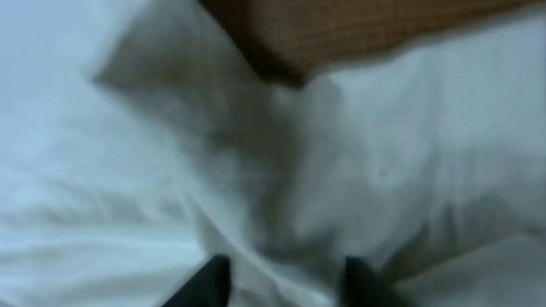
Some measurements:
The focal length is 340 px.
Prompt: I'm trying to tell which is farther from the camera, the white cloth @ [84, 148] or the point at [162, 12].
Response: The white cloth @ [84, 148].

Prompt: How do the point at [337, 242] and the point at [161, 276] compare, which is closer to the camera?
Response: The point at [337, 242].

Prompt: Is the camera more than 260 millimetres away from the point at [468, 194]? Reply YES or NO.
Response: NO.

